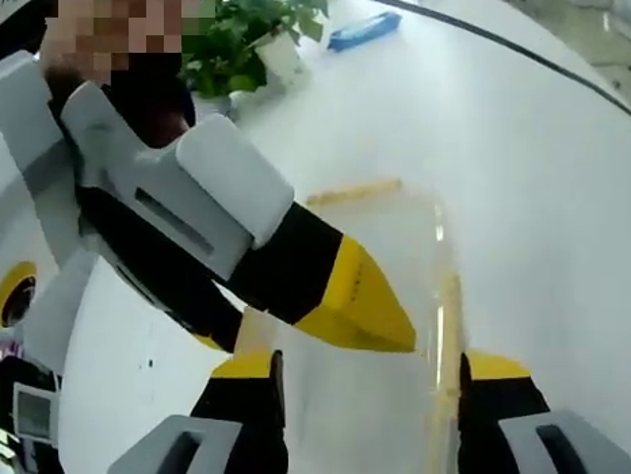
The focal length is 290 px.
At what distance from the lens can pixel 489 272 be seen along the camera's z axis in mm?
165

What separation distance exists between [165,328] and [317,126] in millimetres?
339

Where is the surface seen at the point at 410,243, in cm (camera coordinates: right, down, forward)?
(7.2, 0.5, 21.0)

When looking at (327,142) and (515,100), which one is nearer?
(515,100)

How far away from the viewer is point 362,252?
0.09 m

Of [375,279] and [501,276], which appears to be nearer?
[375,279]

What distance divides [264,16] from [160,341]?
56.2cm

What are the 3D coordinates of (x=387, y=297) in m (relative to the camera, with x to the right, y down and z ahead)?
(0.023, 0.020, 0.089)

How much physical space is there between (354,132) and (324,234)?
11.01 inches

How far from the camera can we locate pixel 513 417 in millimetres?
47

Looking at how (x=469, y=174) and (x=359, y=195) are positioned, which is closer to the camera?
(x=469, y=174)

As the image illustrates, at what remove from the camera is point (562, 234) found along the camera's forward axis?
14.4cm

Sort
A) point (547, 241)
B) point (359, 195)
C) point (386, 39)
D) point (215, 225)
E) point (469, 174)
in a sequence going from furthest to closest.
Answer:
1. point (386, 39)
2. point (359, 195)
3. point (469, 174)
4. point (547, 241)
5. point (215, 225)

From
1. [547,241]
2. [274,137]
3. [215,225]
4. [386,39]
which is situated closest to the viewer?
[215,225]

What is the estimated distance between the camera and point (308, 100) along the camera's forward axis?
457mm

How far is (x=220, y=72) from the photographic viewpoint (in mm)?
483

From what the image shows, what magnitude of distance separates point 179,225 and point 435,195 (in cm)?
20.5

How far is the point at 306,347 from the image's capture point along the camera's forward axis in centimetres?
21.0

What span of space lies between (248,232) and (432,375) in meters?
0.15

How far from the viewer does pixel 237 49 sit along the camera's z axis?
1.438 ft

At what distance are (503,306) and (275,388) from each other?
0.473 ft

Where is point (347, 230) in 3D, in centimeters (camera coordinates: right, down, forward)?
(2.8, -0.5, 25.0)

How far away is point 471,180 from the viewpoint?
20.8cm
